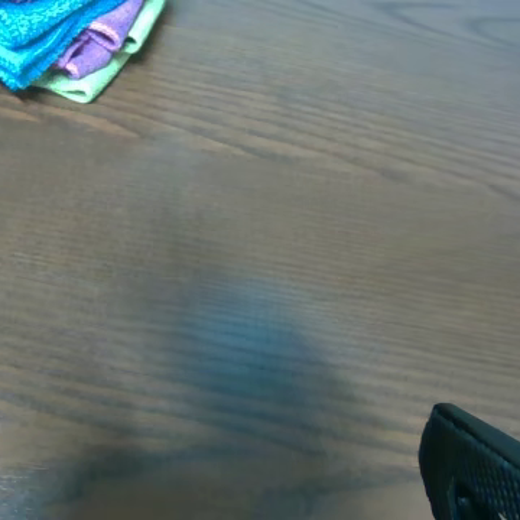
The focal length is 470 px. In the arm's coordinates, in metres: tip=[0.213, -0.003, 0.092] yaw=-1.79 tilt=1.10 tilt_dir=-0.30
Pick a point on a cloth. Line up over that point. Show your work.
Cloth: pixel (18, 64)
Where the gripper would land: (157, 509)
Offset right in the picture ≈ -0.095 m
Offset up in the picture ≈ 0.214 m
Picture right, in the arm's axes = (cos(yaw), sin(yaw)) = (cos(-1.79), sin(-1.79)) = (-0.217, -0.976)
Picture up, in the arm's axes = (-sin(yaw), cos(yaw)) = (0.976, -0.217)
Move = offset right * picture right + offset up * picture up = -0.095 * (-0.217, -0.976) + 0.214 * (0.976, -0.217) = (0.229, 0.046) m
Target = tip + move = (0.213, -0.003) + (0.229, 0.046) = (0.442, 0.043) m
Distance to move = sqrt(0.229^2 + 0.046^2) = 0.234 m
Already lined up (within 0.02 m)? 0.234 >= 0.02, so no
